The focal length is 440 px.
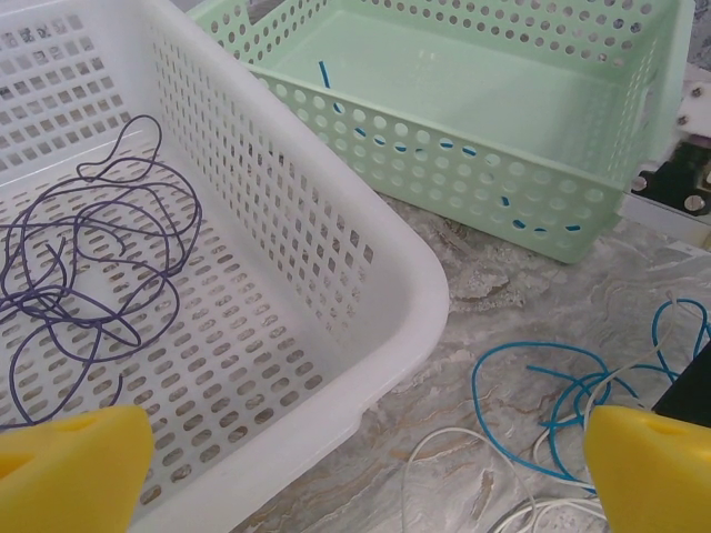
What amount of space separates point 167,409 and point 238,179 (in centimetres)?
14.0

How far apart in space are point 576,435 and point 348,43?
40.6cm

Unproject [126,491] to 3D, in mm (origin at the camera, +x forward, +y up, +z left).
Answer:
(86, -45, 47)

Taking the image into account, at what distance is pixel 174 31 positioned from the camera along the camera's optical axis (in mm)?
269

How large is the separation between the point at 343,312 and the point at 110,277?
160 mm

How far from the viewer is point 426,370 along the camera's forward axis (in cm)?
25.2

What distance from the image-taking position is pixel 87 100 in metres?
0.322

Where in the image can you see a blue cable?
[324, 76]

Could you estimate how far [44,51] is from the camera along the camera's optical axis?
0.963ft

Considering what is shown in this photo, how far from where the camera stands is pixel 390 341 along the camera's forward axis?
0.149 metres

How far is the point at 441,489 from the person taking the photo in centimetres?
21.7

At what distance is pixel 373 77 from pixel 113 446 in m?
0.401

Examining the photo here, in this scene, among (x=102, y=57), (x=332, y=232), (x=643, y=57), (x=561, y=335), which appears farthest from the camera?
(x=643, y=57)

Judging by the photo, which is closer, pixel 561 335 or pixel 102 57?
pixel 561 335

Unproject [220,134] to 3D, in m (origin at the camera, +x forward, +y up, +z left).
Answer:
(0.270, 0.082, 0.087)

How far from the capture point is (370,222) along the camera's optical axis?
180mm

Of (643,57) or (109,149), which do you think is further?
(643,57)

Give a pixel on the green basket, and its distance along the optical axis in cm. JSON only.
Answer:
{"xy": [533, 189], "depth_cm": 25.4}

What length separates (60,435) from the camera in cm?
7.5
